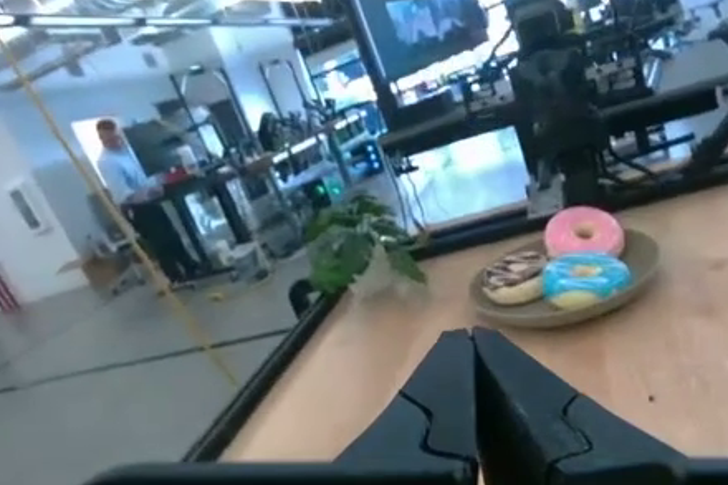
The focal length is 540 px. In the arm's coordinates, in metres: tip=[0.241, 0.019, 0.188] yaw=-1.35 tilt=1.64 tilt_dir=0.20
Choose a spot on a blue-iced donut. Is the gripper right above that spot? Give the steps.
Blue-iced donut: pixel (584, 277)
Where the gripper would land: below the image
Offset right in the image ~ 0.103 m
Offset up in the image ~ 0.377 m
Image right, in the arm's axes = (cos(yaw), sin(yaw)) = (cos(-1.35), sin(-1.35)) = (0.219, -0.976)
Image up, in the arm's axes = (-sin(yaw), cos(yaw)) = (0.976, 0.219)
Move = offset right * image right + offset up * image up = 0.103 * (0.219, -0.976) + 0.377 * (0.976, 0.219) = (0.391, -0.018) m
New position = tip + move = (0.241, 0.019) + (0.391, -0.018) = (0.632, 0.001) m
Length of the move = sqrt(0.391**2 + (-0.018)**2) = 0.391 m
Lined up (within 0.02 m)? 0.391 >= 0.02, so no
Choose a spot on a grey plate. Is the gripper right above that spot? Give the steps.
Grey plate: pixel (536, 315)
Where the gripper would land: below the image
Offset right in the image ~ 0.048 m
Offset up in the image ~ 0.357 m
Image right, in the arm's axes = (cos(yaw), sin(yaw)) = (cos(-1.35), sin(-1.35)) = (0.219, -0.976)
Image up, in the arm's axes = (-sin(yaw), cos(yaw)) = (0.976, 0.219)
Move = offset right * image right + offset up * image up = 0.048 * (0.219, -0.976) + 0.357 * (0.976, 0.219) = (0.359, 0.031) m
New position = tip + move = (0.241, 0.019) + (0.359, 0.031) = (0.600, 0.050) m
Length of the move = sqrt(0.359**2 + 0.031**2) = 0.360 m
Lined up (within 0.02 m)? 0.360 >= 0.02, so no
